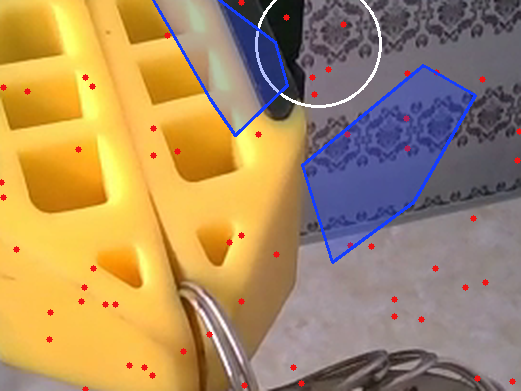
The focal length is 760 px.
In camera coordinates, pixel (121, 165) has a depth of 10 centimeters.
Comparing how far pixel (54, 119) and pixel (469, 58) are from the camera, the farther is pixel (469, 58).
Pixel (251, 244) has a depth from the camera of 10 centimeters.
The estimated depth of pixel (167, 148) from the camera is 10 centimeters.
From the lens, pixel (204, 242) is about 10 centimeters away.
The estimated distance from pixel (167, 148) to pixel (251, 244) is 2 centimeters.
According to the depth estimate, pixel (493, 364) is 67 centimeters from the camera.
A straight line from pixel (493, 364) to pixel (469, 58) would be 33 centimeters long.
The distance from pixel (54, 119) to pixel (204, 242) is 3 centimeters.
